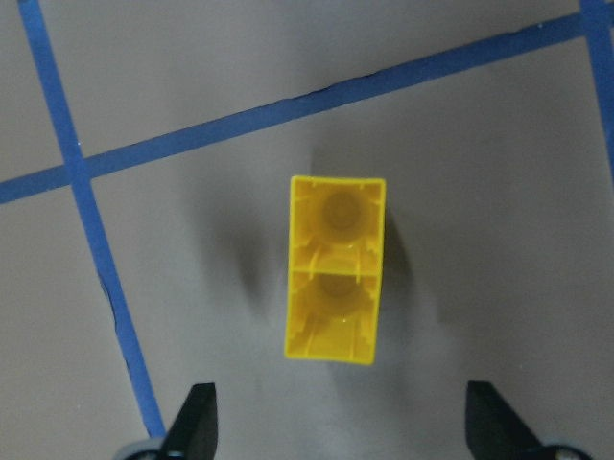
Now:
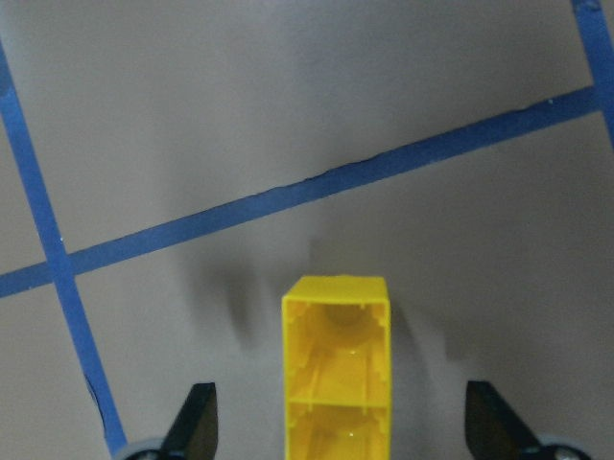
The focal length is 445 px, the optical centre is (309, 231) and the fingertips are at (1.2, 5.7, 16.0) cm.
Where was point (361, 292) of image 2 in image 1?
[360, 179]
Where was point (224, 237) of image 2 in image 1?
[233, 145]
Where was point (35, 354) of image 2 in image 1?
[53, 252]
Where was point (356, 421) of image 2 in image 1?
[348, 309]
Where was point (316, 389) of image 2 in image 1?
[316, 263]
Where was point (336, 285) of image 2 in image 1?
[337, 177]
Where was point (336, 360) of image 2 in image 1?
[333, 252]
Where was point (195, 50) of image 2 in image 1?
out of view
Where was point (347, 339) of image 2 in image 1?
[343, 239]
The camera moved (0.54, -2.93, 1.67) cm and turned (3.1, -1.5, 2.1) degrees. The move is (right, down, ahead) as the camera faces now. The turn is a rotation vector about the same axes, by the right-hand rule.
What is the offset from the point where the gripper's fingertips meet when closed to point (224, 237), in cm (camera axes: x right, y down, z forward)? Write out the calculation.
Same point in image 1: (233, 145)
Lens distortion: small
Without the rotation = (233, 145) rotated by (-3.1, 1.5, -2.1) degrees = (243, 173)
Parallax in y = 173 - 237 = -64 px
Pixels from centre = 173 - 231 = -58 px
Depth = (focal length * move down - pixels from centre * move ahead) / parallax = (445 * (-2.93) - (-58) * 1.67) / (-64) = (-1303.85 - (-96.86)) / (-64) = -1206.99 / (-64) = 18.9 cm
Right of the camera = (x - centre x) * depth / focal length = (224 - 309) * 18.9 / 445 = -3.6 cm
Down from the camera = (y - centre y) * depth / focal length = (237 - 231) * 18.9 / 445 = 0.3 cm
Offset = (right, down, depth) - fingertips = (-3.6, 0.3, 18.9) - (1.2, 5.7, 16.0) = (-4.8, -5.4, 2.9) cm
Between the fingers? no
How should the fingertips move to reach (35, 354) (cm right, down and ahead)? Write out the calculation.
Same point in image 1: (53, 252)
Lens distortion: small
Without the rotation = (53, 252) rotated by (-3.1, 1.5, -2.1) degrees = (69, 285)
Parallax in y = 285 - 354 = -69 px
Pixels from centre = 285 - 231 = 54 px
Depth = (focal length * move down - pixels from centre * move ahead) / parallax = (445 * (-2.93) - 54 * 1.67) / (-69) = (-1303.85 - 90.18) / (-69) = -1394.03 / (-69) = 20.2 cm
Right of the camera = (x - centre x) * depth / focal length = (35 - 309) * 20.2 / 445 = -12.4 cm
Down from the camera = (y - centre y) * depth / focal length = (354 - 231) * 20.2 / 445 = 5.6 cm
Offset = (right, down, depth) - fingertips = (-12.4, 5.6, 20.2) - (1.2, 5.7, 16.0) = (-13.6, -0.1, 4.2) cm
Between the fingers? no
